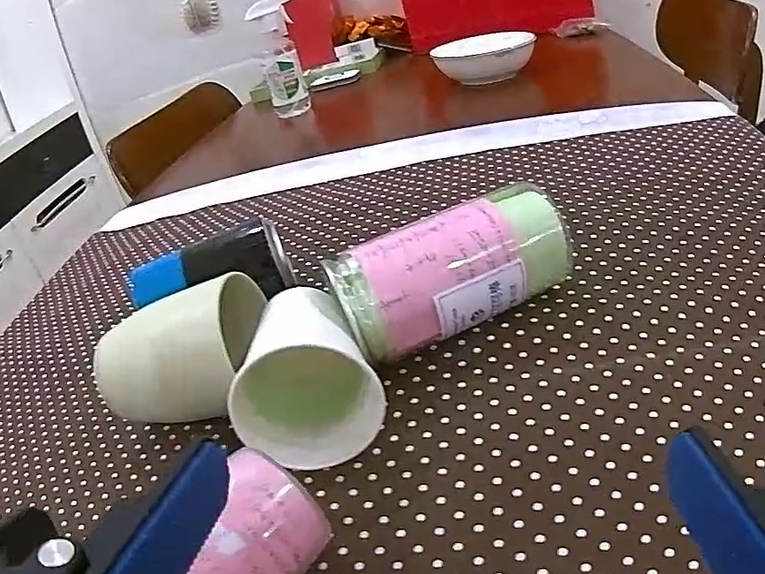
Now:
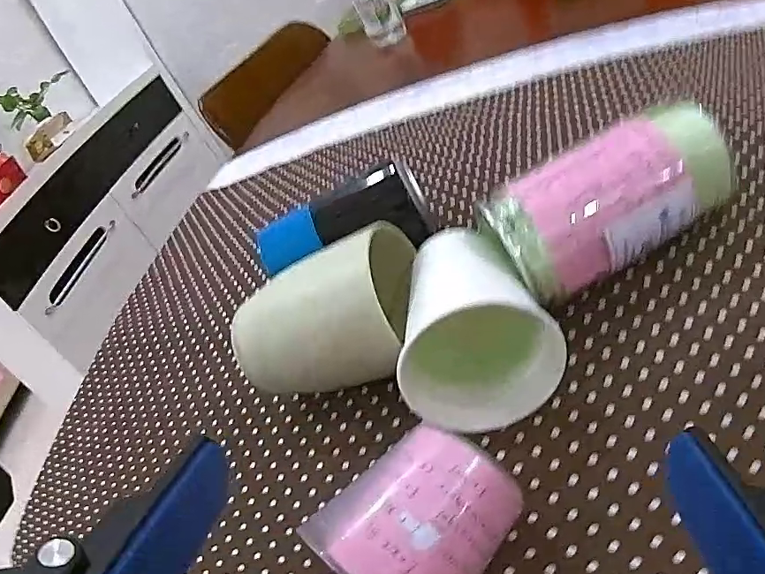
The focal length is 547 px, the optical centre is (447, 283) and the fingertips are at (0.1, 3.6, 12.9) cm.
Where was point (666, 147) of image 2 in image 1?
[505, 227]
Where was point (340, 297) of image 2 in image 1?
[190, 334]
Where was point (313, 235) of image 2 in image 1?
[180, 277]
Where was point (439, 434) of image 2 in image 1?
[255, 457]
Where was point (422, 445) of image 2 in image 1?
[240, 465]
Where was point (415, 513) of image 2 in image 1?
[225, 522]
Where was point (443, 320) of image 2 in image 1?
[270, 358]
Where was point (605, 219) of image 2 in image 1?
[437, 287]
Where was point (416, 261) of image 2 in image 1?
[265, 311]
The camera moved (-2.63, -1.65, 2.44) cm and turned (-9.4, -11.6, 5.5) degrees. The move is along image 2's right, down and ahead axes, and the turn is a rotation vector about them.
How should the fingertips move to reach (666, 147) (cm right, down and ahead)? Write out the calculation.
Same point in image 1: (505, 227)
Lens distortion: too large to triangulate
Depth: about 25.2 cm
Right of the camera: about 10.9 cm
Down from the camera: about -6.8 cm
Offset = (right, down, depth) - fingertips = (10.9, -6.8, 25.2) - (0.1, 3.6, 12.9) = (10.8, -10.4, 12.3) cm
Between the fingers? no
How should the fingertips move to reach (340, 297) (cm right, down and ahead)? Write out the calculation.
Same point in image 1: (190, 334)
Lens distortion: too large to triangulate
Depth: about 26.0 cm
Right of the camera = (x - centre x) * depth / focal length = (340 - 447) * 26.0 / 547 = -5.1 cm
Down from the camera = (y - centre y) * depth / focal length = (297 - 283) * 26.0 / 547 = 0.7 cm
Offset = (right, down, depth) - fingertips = (-5.1, 0.7, 26.0) - (0.1, 3.6, 12.9) = (-5.2, -2.9, 13.1) cm
Between the fingers? no
